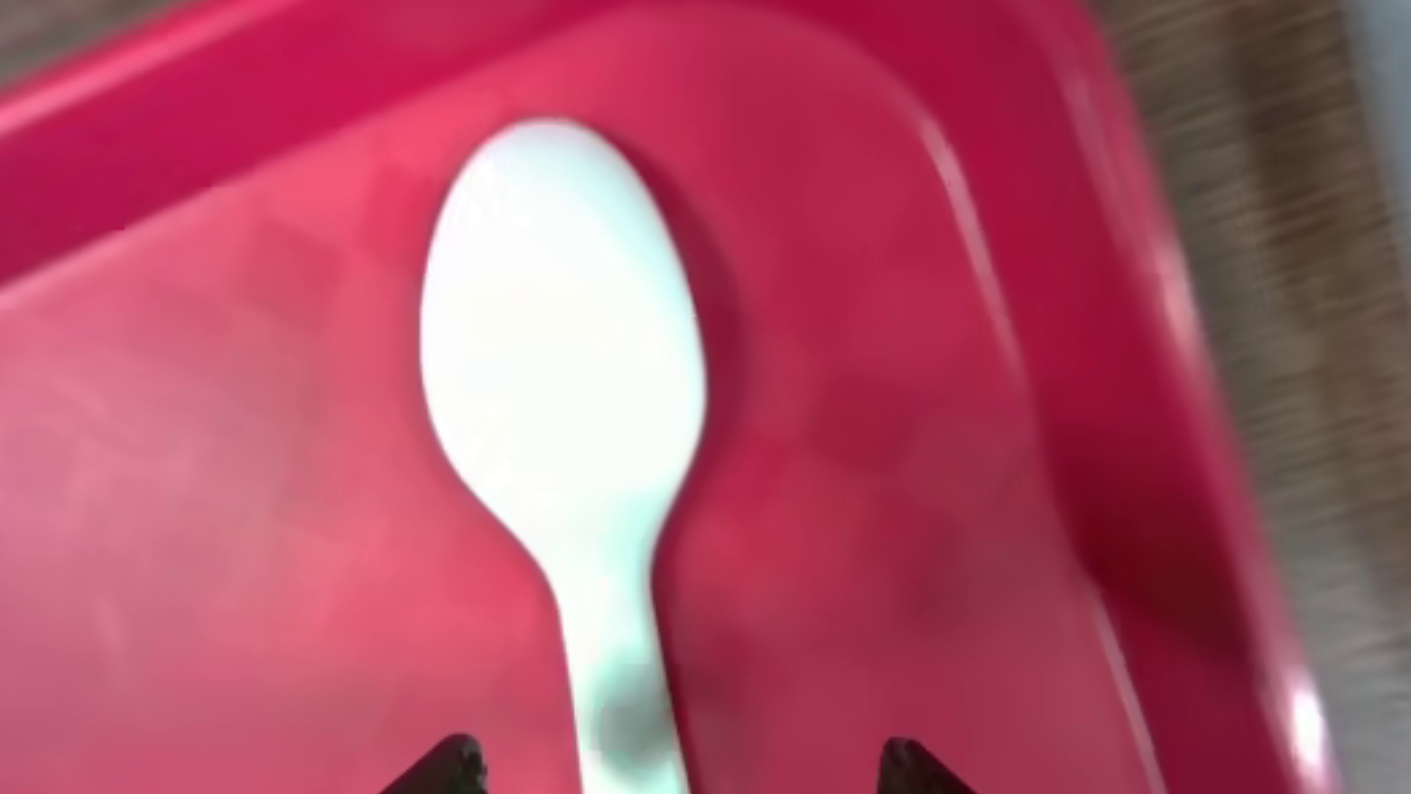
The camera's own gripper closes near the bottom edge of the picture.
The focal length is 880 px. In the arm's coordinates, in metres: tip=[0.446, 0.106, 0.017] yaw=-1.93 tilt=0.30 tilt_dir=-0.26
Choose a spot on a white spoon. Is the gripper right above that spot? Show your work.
White spoon: pixel (567, 407)
Going straight down, the gripper lands at: (684, 696)
Error right in the image ~ -0.015 m
Error up in the image ~ 0.039 m
Image right, in the arm's axes = (cos(yaw), sin(yaw)) = (cos(-1.93), sin(-1.93)) = (-0.352, -0.936)
Image up, in the arm's axes = (-sin(yaw), cos(yaw)) = (0.936, -0.352)
Move = error right * image right + error up * image up = -0.015 * (-0.352, -0.936) + 0.039 * (0.936, -0.352) = (0.042, 0.000) m
New position = tip + move = (0.446, 0.106) + (0.042, 0.000) = (0.488, 0.106) m
Length of the move = sqrt(0.042**2 + 0.000**2) = 0.042 m
Lined up (within 0.02 m)? 0.042 >= 0.02, so no
